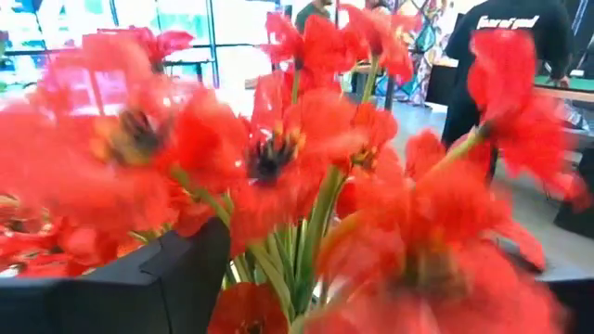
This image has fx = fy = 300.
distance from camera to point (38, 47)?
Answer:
Depth: 3.4 m.
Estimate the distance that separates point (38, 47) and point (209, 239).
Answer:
I get 4.6 m.
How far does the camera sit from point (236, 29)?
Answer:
Roughly 4.5 m from the viewpoint.
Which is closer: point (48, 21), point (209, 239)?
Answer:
Point (209, 239) is the nearer one.
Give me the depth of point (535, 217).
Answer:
Looks like 2.1 m.
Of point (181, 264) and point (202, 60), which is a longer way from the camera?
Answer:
I'd go with point (202, 60).
